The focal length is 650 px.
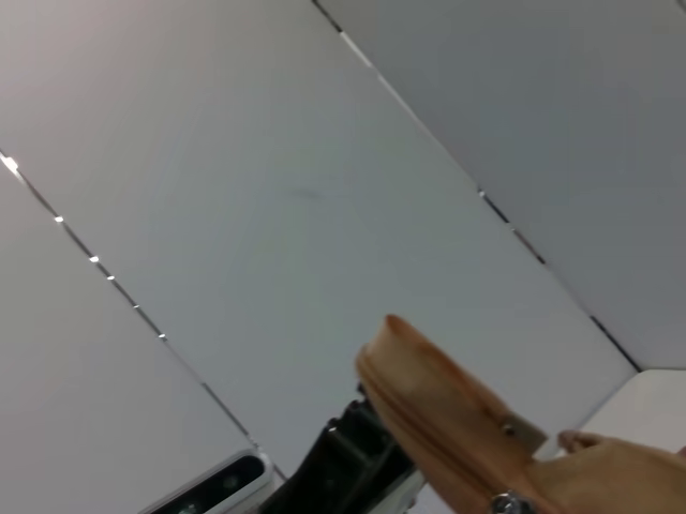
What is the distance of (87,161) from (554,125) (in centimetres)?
51.7

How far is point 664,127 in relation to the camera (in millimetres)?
544

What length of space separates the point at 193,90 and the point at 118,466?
441 millimetres

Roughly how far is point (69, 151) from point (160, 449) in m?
0.355

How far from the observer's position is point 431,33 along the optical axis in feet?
2.303

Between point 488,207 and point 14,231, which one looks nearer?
point 14,231

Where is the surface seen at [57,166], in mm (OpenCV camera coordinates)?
(-335, -105, 749)

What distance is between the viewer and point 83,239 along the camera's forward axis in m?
0.745

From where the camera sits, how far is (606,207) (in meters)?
0.664

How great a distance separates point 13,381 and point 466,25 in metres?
0.611

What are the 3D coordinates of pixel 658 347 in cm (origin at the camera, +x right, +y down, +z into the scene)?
(35.1, 10.1, 74.5)

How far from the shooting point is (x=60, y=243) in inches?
29.14

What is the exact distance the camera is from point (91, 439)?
0.722 m

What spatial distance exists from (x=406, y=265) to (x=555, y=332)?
0.206 m

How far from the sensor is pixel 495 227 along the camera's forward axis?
0.824 meters

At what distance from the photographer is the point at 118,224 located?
753 millimetres

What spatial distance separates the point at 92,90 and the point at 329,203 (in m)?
0.306

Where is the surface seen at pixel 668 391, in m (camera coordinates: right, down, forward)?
(0.343, 0.143, 0.706)

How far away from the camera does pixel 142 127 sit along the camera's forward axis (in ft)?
2.524
